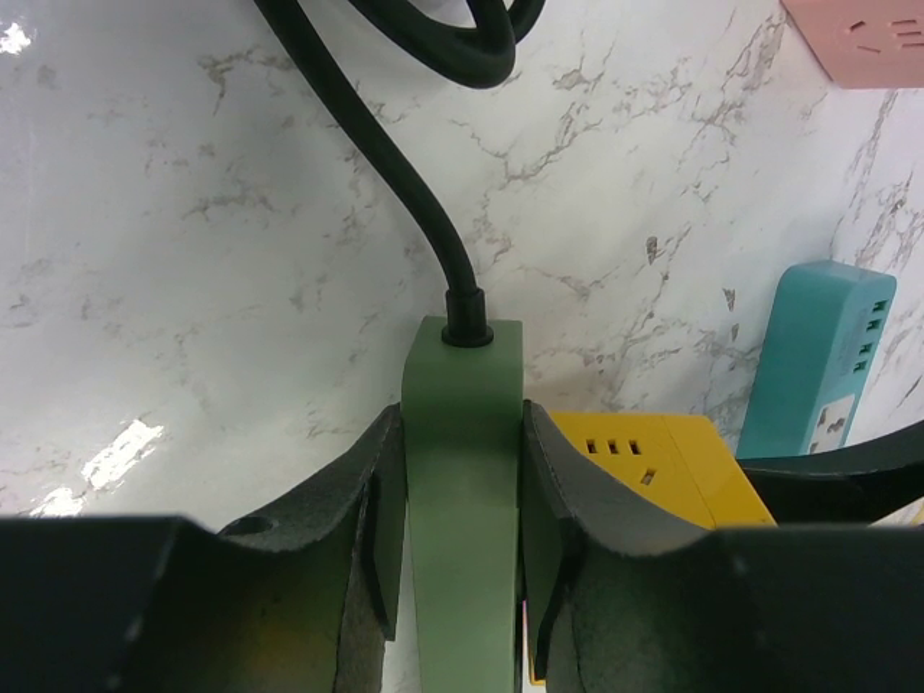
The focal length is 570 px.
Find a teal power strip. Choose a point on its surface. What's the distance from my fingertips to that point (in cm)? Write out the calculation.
Where the fingertips would meet: at (464, 419), depth ≈ 14.9 cm
Teal power strip: at (832, 306), depth ≈ 24.9 cm
Forward = object depth − fingertip depth = 24.9 − 14.9 = 10.0 cm
Right of the fingertips ≈ 16.2 cm
Down from the fingertips ≈ -3.7 cm
Straight-line distance = √(forward² + right² + down²) = √(10.0² + 16.2² + (-3.7)²) = 19.4 cm
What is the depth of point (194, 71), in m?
0.12
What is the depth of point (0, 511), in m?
0.13
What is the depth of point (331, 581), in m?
0.07
